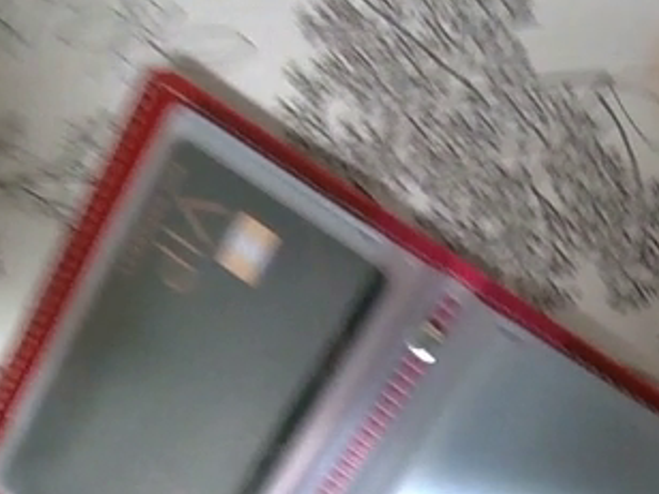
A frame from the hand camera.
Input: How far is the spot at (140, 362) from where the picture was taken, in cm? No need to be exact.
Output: About 17 cm from the camera.
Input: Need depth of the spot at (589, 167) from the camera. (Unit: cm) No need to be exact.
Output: About 15 cm.
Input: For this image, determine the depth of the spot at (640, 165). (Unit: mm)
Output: Close to 143 mm.
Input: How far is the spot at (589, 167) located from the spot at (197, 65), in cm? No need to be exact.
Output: roughly 8 cm
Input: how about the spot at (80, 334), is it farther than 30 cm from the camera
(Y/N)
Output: N
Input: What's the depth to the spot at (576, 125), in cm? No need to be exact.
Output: About 15 cm.
